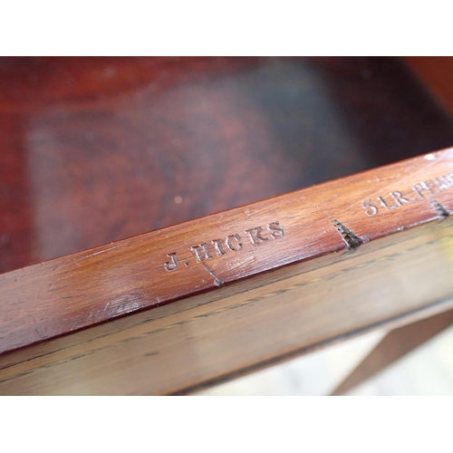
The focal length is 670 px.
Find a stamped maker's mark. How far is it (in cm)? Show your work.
Location: (226, 246)
Edges: (164, 267), (283, 228)
Size in the image = √((283 − 164)² + (267 − 228)²) = 125 px
Real size ≈ 2.5 cm
Distance from the camera = focal length × real size / size in the image = 670 × 2.5 / 125 = 13.4 cm
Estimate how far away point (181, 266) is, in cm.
13.2
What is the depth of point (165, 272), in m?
0.13
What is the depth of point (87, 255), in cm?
13.4
